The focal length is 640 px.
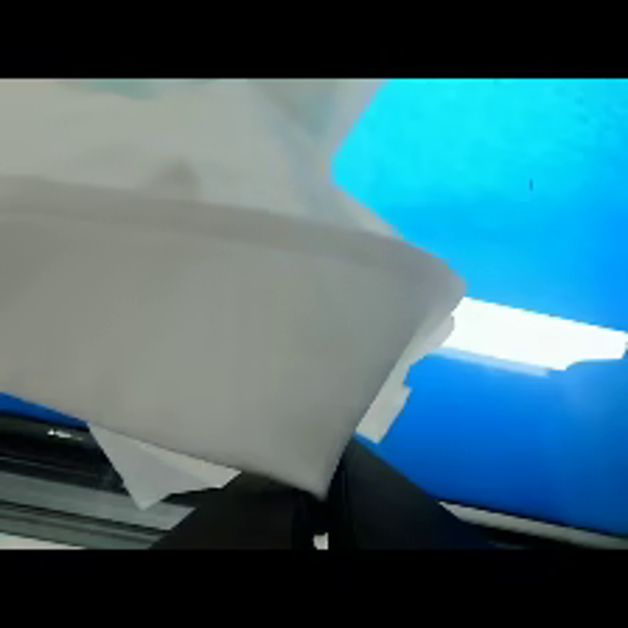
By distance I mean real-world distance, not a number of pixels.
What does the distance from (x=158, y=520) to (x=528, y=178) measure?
33.4 cm

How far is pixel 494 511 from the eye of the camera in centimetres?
47.4

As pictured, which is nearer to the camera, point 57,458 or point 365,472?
point 365,472

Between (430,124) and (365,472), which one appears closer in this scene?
(365,472)

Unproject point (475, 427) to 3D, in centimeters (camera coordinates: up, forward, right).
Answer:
(-5.4, 44.3, 13.9)

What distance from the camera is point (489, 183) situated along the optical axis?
0.365 meters

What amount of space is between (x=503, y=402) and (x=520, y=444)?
0.124ft

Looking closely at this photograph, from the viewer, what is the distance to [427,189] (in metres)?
0.367

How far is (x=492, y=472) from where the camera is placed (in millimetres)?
460

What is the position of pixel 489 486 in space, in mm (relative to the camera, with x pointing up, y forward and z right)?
(-100, 465, 156)

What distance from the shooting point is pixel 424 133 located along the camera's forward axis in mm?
353

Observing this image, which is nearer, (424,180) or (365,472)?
(365,472)

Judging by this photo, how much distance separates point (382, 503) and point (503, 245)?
29.7 centimetres

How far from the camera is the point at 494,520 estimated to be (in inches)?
18.50

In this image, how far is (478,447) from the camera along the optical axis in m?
0.451

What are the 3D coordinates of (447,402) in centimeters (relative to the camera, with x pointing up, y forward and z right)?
(-3.6, 43.4, 11.8)

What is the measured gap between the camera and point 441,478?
0.461 meters

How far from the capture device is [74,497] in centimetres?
46.1

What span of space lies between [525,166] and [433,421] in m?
0.175

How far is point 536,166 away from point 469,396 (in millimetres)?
153

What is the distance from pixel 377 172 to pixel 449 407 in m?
0.170
